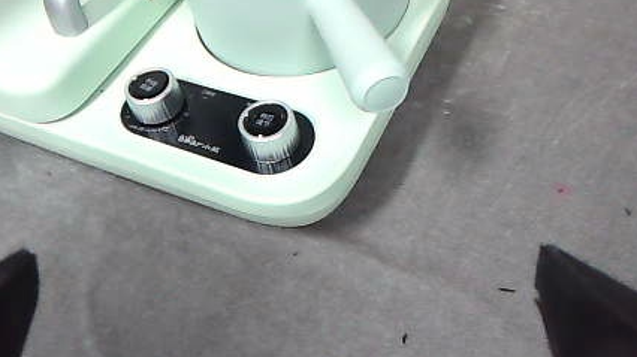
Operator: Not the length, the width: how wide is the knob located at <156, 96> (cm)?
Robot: 3.3 cm
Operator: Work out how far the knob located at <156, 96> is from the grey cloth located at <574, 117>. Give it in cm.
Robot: 26.8 cm
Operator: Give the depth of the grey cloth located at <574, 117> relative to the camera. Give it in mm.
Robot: 437 mm
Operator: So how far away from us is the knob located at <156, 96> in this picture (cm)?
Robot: 41.5 cm
